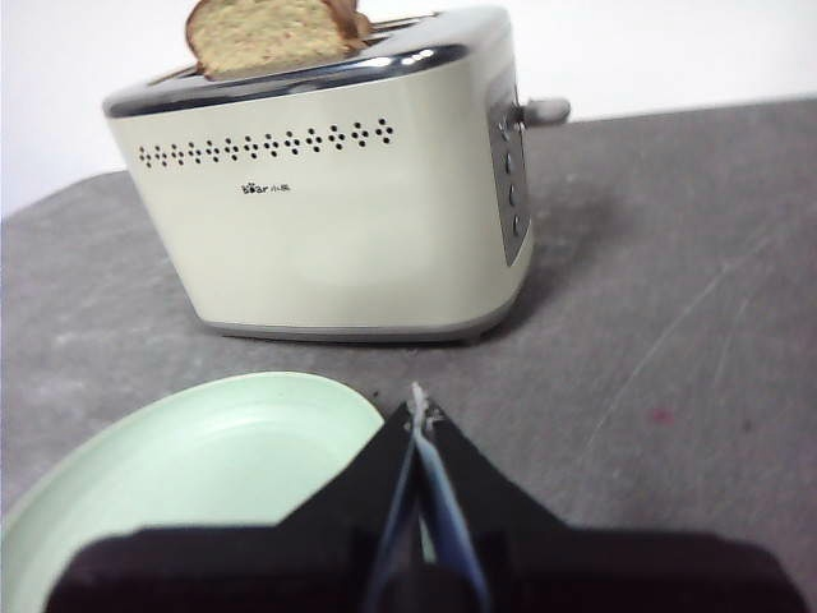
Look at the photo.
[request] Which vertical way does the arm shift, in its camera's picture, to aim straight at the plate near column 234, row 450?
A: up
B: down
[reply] B
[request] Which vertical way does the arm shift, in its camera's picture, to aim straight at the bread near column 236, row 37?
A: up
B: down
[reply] A
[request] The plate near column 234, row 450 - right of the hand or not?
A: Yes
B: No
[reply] B
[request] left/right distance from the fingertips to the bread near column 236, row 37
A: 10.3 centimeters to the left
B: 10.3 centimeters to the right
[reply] A
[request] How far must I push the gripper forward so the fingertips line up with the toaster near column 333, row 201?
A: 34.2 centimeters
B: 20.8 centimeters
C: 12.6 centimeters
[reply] B
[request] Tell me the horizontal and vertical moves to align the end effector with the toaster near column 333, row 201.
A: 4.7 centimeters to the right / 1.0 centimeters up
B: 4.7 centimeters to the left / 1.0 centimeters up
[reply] B
